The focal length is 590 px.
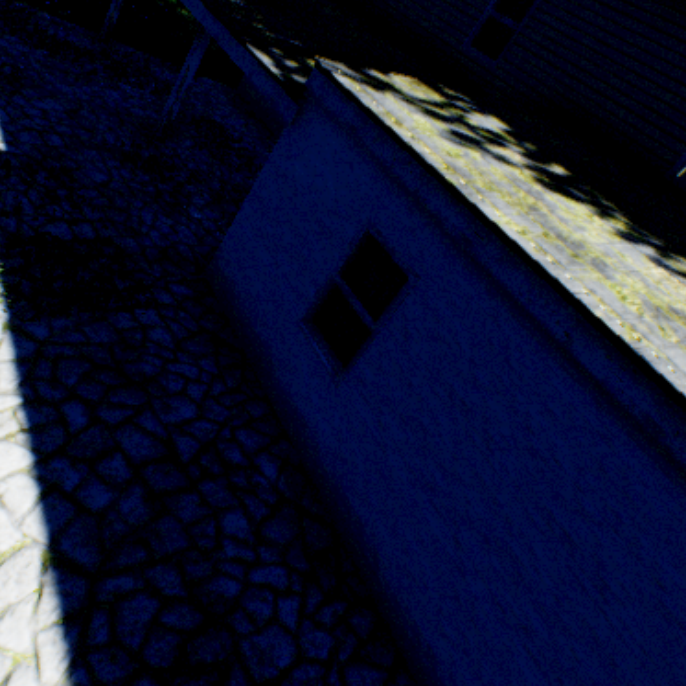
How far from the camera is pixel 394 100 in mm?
6681

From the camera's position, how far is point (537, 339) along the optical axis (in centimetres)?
488

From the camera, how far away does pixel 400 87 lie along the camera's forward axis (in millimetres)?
7214

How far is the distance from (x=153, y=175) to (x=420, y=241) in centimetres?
625

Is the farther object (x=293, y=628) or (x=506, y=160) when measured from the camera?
(x=506, y=160)

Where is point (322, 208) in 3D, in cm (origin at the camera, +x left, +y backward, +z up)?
(25, -679, 161)

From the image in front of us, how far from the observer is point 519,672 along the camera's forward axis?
4.94m

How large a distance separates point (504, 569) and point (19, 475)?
4.01 meters

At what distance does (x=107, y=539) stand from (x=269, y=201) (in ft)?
14.6

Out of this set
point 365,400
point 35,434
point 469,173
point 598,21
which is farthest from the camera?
point 598,21

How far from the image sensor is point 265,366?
7409 mm

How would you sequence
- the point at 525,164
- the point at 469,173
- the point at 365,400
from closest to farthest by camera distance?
the point at 469,173, the point at 365,400, the point at 525,164

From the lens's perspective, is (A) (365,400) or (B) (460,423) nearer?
(B) (460,423)

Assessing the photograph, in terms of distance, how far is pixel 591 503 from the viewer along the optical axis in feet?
15.0

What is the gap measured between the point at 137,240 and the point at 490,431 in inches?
224

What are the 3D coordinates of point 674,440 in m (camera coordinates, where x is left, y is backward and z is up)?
(-2.19, -4.14, -0.61)

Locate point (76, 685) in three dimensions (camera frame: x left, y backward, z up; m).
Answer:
(1.77, -4.09, -2.22)

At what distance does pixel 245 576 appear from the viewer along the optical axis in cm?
539

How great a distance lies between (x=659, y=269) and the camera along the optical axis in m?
5.66

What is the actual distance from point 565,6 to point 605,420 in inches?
344

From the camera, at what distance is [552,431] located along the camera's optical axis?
4.78m

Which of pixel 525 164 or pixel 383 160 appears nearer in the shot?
pixel 383 160

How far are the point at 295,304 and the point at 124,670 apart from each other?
4.00 m
